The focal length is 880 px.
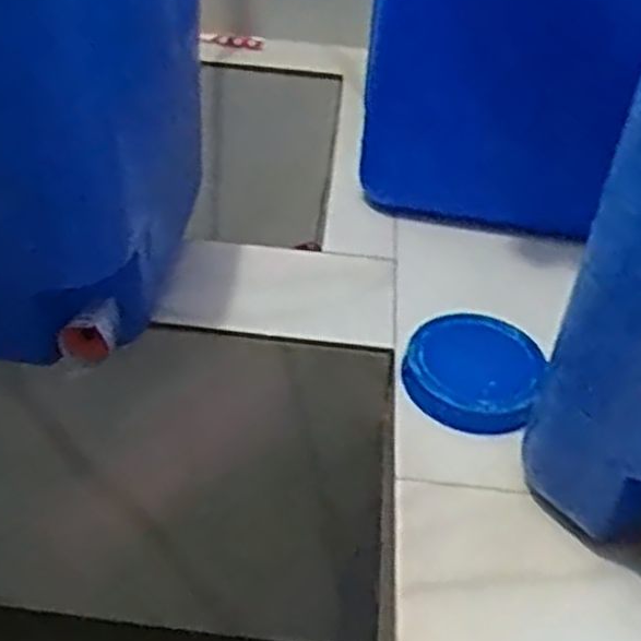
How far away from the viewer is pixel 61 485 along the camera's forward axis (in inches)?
37.03

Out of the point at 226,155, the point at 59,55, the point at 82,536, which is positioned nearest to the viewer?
the point at 59,55

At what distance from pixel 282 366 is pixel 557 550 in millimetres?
286

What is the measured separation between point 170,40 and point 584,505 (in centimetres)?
47.1

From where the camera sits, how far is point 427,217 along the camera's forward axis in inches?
36.85

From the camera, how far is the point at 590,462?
0.619 metres

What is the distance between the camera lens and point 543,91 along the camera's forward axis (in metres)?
0.899

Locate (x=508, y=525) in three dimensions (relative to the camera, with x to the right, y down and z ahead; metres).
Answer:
(0.140, 0.153, 0.679)

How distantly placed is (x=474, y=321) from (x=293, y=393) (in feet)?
0.609

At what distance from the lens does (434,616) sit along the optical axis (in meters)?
0.619

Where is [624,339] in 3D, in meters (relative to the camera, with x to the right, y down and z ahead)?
(0.184, 0.011, 0.546)

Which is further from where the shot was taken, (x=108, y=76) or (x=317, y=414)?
(x=317, y=414)

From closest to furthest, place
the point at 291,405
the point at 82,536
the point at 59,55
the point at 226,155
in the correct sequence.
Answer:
the point at 59,55
the point at 291,405
the point at 82,536
the point at 226,155

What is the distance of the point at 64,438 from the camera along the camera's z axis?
0.875 metres

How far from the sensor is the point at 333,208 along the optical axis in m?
0.959

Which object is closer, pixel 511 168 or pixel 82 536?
pixel 511 168

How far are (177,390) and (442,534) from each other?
0.978ft

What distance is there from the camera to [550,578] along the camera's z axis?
64.8cm

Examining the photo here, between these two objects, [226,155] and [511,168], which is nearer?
[511,168]

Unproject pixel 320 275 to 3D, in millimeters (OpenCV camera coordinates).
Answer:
(0, -44, 856)

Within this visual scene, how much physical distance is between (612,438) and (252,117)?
82.8cm

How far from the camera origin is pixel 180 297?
824mm

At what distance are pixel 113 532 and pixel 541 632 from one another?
1.840 feet
